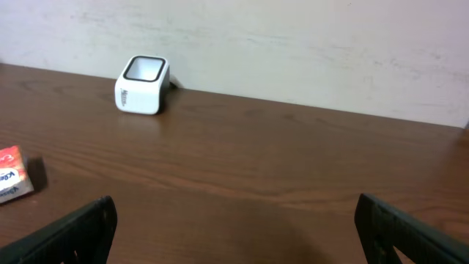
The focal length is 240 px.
Input: For alignment with the snack packet seen at (15, 182), would you move the gripper left or right?
Output: left
Input: How far into the scene is the snack packet seen at (15, 182), counting from the camera?
Output: around 26.6 cm
